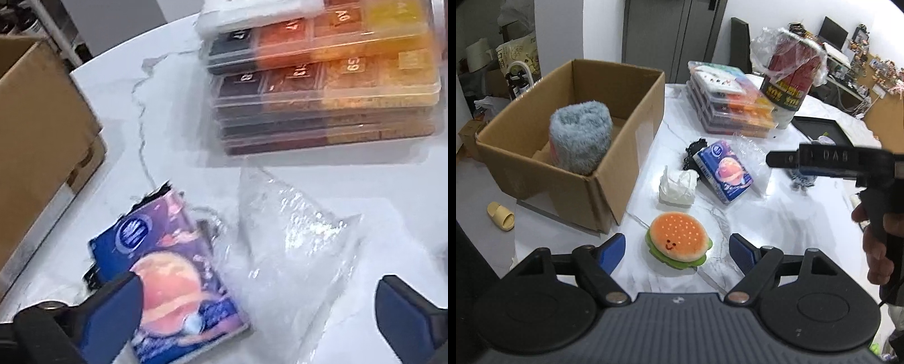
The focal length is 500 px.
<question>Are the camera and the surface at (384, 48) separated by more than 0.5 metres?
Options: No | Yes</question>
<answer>No</answer>
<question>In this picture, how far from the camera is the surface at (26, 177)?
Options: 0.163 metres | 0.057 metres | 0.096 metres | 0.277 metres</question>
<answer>0.277 metres</answer>
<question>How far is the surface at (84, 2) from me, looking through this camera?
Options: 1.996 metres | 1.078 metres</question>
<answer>1.078 metres</answer>
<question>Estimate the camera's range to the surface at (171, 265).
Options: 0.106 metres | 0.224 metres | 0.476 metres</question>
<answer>0.224 metres</answer>
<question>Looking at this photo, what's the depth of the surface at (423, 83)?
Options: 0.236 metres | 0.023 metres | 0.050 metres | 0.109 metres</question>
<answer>0.236 metres</answer>
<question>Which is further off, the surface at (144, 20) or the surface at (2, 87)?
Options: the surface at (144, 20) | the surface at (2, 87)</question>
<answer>the surface at (144, 20)</answer>
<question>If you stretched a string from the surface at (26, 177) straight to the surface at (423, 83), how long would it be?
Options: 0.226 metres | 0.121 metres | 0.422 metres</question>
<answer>0.226 metres</answer>
